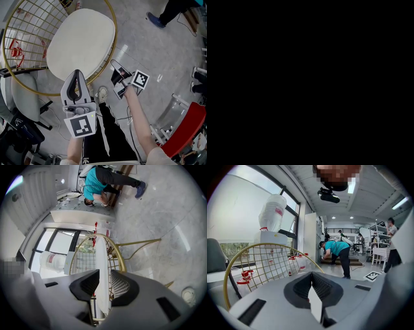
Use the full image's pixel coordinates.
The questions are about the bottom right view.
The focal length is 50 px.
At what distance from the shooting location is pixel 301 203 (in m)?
1.557

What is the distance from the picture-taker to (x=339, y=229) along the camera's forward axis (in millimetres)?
7039

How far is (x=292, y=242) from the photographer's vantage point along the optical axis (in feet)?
5.539

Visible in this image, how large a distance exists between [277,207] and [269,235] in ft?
1.057

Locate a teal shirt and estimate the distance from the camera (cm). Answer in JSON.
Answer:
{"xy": [336, 249], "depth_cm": 112.6}

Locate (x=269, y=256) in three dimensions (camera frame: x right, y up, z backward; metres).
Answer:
(-0.350, -0.077, -0.346)

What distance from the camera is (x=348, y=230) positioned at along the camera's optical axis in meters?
6.557

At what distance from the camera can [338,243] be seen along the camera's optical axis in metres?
1.130

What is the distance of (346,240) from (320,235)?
1.099 metres

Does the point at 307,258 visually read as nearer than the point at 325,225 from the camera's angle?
Yes

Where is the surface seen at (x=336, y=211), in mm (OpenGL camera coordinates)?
(1416, 1995, -2119)

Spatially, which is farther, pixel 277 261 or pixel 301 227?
pixel 301 227

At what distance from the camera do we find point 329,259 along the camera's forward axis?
2.127m

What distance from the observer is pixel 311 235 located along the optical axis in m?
1.436

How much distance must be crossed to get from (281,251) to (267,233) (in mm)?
213

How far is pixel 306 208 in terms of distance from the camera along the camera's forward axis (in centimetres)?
161.2

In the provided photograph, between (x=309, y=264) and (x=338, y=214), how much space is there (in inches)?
116.89

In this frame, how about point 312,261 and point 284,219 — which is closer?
point 312,261
